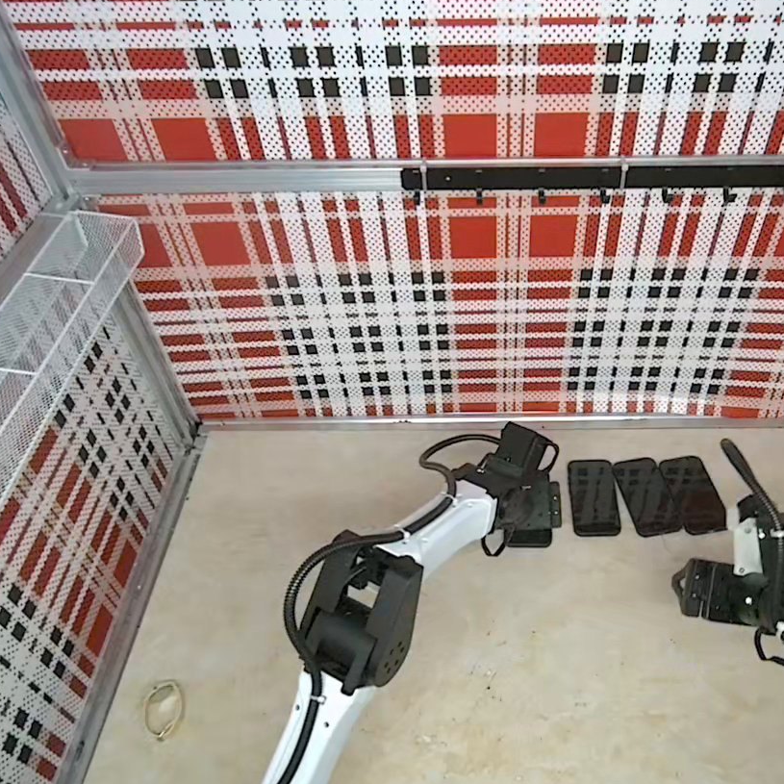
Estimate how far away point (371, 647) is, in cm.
64.5
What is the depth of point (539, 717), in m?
0.901
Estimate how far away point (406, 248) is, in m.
1.023
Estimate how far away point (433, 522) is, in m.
0.725
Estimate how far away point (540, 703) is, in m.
0.914
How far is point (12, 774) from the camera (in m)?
0.824
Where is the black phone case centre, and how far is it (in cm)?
(593, 482), 113.1 cm
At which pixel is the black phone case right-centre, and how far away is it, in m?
(644, 488), 1.121 m
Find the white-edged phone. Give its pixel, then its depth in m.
(693, 490), 1.157 m
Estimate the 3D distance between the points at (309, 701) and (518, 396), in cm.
74.8
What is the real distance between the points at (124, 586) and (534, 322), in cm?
75.9
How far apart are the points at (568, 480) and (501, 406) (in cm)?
21.2
